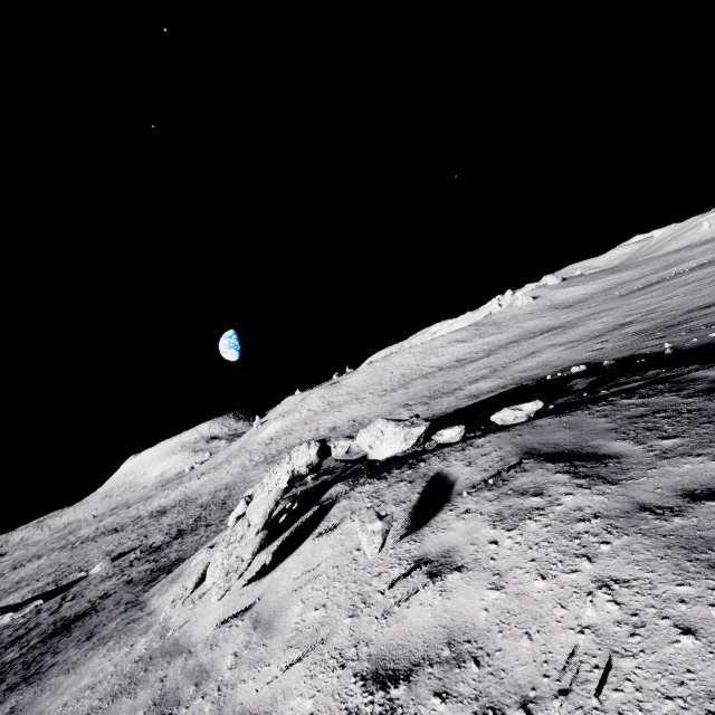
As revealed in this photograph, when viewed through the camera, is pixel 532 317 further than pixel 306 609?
Yes

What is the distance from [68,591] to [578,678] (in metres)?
38.7

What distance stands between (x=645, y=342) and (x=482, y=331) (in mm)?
51757

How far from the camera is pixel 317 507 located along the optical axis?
694 centimetres

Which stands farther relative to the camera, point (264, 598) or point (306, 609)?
point (264, 598)

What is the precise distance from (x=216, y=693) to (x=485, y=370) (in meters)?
43.2

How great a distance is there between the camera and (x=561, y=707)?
1903 mm

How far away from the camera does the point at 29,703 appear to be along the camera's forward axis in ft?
18.2

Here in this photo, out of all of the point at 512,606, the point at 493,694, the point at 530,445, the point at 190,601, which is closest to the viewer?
the point at 493,694

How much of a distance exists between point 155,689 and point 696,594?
5.32 meters

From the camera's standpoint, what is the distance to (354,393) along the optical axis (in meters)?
71.2

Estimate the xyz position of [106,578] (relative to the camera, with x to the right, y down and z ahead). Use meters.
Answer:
(-16.96, 14.92, 24.17)

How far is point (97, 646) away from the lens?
22.3 feet

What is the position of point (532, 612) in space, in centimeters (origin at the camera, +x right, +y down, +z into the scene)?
(122, 178, 249)

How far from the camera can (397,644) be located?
2889mm

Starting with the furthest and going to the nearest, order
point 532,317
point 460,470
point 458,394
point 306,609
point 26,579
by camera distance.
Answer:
point 532,317 > point 26,579 > point 458,394 > point 460,470 > point 306,609

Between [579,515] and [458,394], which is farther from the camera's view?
[458,394]

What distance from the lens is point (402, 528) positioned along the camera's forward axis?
448 centimetres

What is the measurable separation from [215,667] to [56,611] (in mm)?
22319

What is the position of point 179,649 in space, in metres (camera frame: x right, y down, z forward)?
(-2.40, 3.93, 4.81)

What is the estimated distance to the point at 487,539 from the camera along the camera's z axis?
3.44m

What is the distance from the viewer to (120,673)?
4.89m

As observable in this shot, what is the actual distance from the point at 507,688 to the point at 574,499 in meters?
1.71
